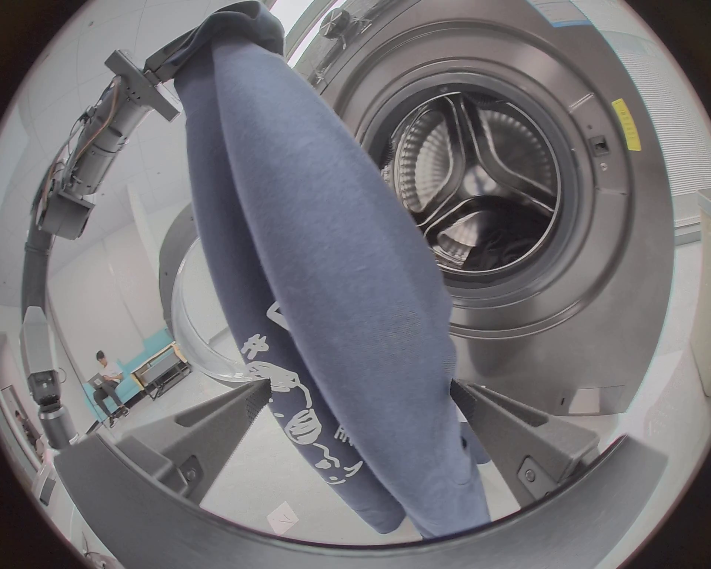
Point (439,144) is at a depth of 41.5 cm.
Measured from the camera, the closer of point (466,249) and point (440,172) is point (440,172).
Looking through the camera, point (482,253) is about 38.6 cm away.
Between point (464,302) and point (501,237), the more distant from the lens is point (501,237).
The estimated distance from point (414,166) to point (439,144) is 9.9 cm.
